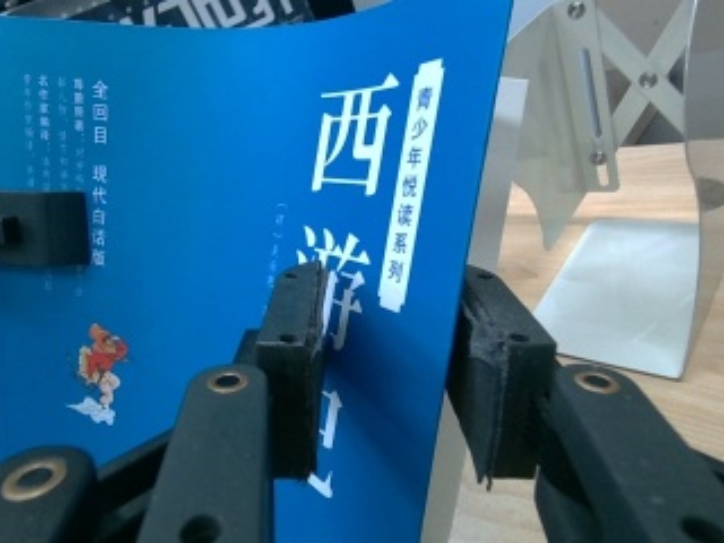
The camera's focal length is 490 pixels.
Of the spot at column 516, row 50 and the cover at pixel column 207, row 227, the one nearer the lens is the cover at pixel column 207, row 227.
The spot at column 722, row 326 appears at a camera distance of 25.2 centimeters.
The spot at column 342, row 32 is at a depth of 12.1 centimeters.
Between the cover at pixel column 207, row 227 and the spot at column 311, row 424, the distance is 9.7 centimeters.
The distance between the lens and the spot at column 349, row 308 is 11.2 centimeters.
